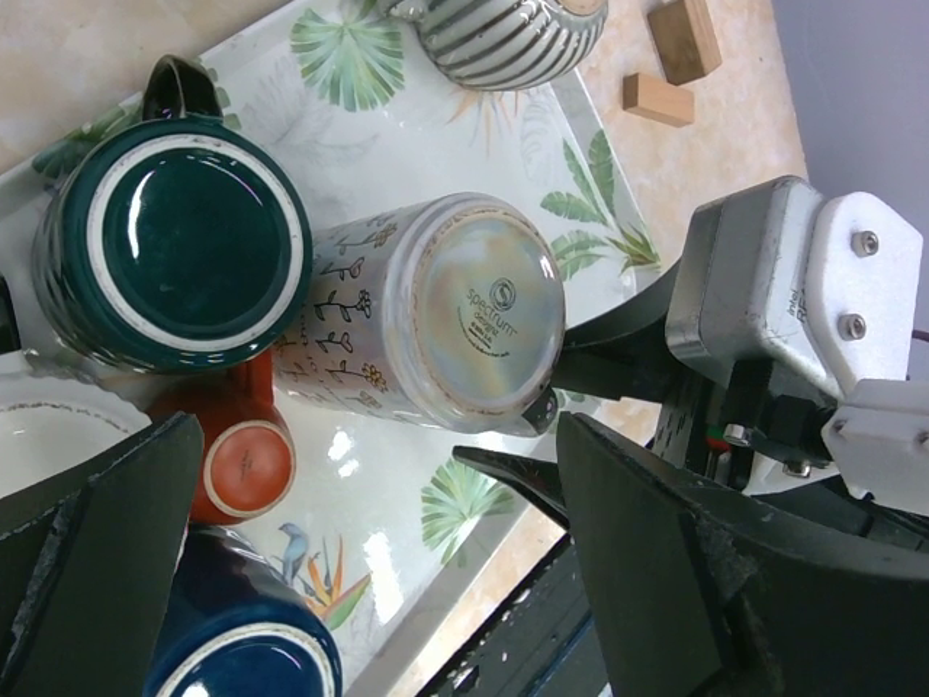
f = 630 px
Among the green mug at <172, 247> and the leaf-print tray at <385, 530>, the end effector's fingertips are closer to the green mug.
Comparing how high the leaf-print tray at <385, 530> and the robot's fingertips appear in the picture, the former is lower.
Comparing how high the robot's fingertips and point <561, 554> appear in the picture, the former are higher.
